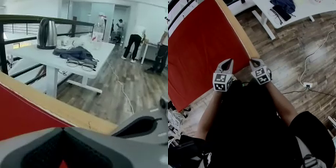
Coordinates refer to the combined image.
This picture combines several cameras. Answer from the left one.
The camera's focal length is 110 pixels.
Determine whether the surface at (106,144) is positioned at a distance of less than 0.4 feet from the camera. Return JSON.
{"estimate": true}

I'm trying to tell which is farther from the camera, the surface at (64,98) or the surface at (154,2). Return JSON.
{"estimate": "surface at (154,2)"}

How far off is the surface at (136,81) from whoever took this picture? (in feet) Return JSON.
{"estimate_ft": 8.5}

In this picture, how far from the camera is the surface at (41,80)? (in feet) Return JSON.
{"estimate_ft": 4.8}

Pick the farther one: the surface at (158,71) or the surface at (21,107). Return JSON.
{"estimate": "surface at (158,71)"}

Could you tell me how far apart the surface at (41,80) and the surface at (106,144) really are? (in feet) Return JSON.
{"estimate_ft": 4.9}

